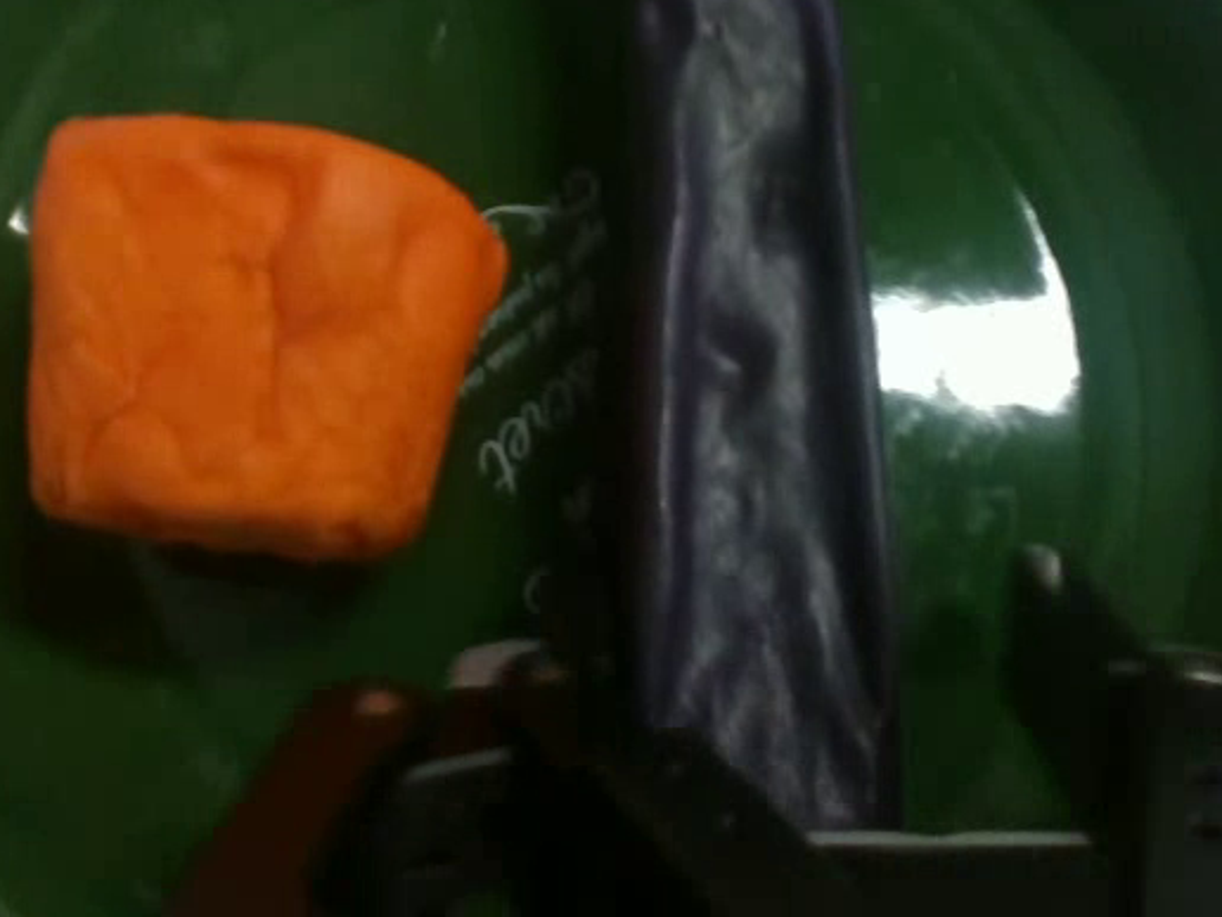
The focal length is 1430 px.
The physical width of the orange block at pixel (x=247, y=337) comes out to 5.3 cm.
The dark green plate at pixel (x=1100, y=65) sits 22.6 cm from the camera.
The estimated depth of the orange block at pixel (x=247, y=337) from the camera is 17.3 cm.
As the crow flies, the long purple eggplant at pixel (x=742, y=323) to the orange block at pixel (x=247, y=337) is 6.0 cm.
